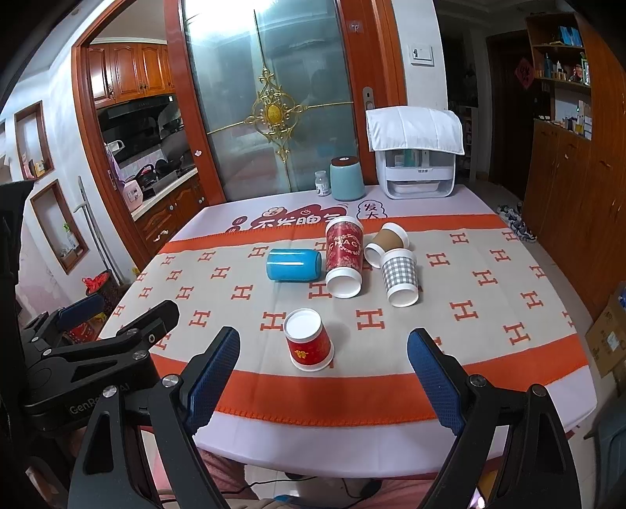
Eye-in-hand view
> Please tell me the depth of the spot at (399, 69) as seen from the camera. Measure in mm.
It's 588 millimetres away.
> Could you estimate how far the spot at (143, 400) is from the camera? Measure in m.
About 0.065 metres.
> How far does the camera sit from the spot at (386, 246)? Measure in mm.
I'd estimate 477 millimetres.
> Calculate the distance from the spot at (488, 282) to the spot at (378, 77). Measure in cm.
Straight line: 74.8 centimetres.
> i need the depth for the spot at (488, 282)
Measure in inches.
Approximately 16.4 inches.
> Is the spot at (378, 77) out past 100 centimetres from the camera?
No
